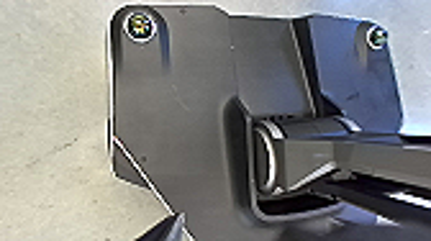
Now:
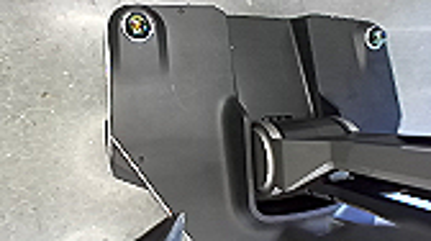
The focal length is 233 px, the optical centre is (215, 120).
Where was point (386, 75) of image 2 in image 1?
[388, 75]
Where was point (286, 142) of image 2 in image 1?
[288, 142]
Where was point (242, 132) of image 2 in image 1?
[244, 132]
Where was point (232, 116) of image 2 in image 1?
[234, 116]
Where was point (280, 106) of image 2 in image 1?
[282, 106]
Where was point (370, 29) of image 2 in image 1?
[372, 29]
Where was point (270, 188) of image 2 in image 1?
[272, 188]
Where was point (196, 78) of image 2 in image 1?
[198, 78]
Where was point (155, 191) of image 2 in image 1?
[157, 191]
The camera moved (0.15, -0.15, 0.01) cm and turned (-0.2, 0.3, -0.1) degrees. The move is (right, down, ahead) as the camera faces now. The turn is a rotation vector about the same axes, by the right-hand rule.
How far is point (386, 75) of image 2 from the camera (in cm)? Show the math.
Match in image 1: (388, 75)
Lens distortion: small
With the camera's turn undone = (388, 75) rotated by (0.2, -0.3, 0.1) degrees = (386, 75)
Disparity in x = 386 − 386 = 0 px, too small to triangulate
Depth ≈ 57.4 cm
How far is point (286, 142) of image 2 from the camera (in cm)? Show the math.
Match in image 1: (288, 142)
Lens distortion: small
With the camera's turn undone = (288, 142) rotated by (0.2, -0.3, 0.1) degrees = (287, 141)
Disparity in x = 287 − 286 = 1 px, too small to triangulate
Depth ≈ 35.0 cm
